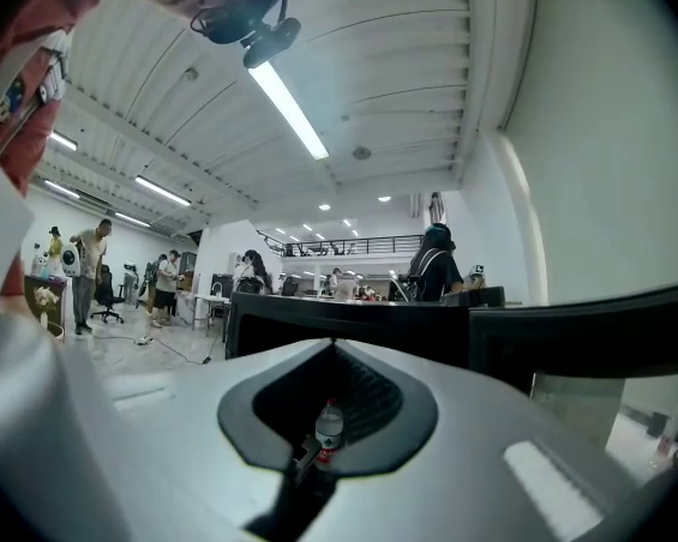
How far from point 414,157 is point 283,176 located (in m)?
2.08

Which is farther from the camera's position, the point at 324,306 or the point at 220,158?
the point at 220,158

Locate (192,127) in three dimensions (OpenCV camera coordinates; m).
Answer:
(-1.885, -1.794, 1.479)

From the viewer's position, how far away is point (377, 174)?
8.448 ft

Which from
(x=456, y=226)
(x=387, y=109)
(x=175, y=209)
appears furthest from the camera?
(x=175, y=209)

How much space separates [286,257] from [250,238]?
128.0 cm

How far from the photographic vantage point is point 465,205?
85.62 inches

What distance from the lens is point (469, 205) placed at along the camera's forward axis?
2.00m

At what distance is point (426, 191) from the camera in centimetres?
244.8

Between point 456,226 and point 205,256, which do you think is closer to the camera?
point 456,226

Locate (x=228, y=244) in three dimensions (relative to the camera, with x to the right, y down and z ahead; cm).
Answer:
(-316.9, -72.9, 463.3)

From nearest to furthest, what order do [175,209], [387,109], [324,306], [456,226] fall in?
[324,306] → [387,109] → [456,226] → [175,209]

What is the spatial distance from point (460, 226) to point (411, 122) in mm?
1733

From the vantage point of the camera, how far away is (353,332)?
0.21 metres

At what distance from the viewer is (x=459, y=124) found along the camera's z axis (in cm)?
144.6

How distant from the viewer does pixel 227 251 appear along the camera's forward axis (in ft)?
15.17

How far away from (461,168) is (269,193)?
3334 millimetres

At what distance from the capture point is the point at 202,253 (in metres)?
4.24

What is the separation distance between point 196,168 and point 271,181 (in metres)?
1.36

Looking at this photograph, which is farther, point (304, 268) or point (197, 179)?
point (304, 268)

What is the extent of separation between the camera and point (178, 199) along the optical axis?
271.3 cm

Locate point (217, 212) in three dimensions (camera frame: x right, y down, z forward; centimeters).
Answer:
(-321.4, -148.9, 405.5)

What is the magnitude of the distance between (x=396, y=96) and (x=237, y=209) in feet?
13.05
